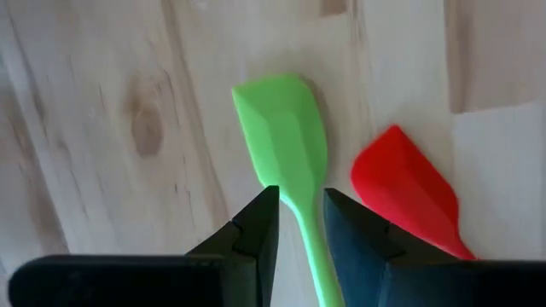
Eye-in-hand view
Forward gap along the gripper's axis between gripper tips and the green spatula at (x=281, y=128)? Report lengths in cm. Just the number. 3.2
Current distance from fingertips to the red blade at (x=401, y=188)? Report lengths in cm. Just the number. 6.1
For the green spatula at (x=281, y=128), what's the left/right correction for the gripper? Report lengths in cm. 0.7 to the left
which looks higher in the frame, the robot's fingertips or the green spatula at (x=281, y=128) the green spatula at (x=281, y=128)
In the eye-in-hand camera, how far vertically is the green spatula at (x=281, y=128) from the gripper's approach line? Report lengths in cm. 2.3 up
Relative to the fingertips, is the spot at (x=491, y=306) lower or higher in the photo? lower
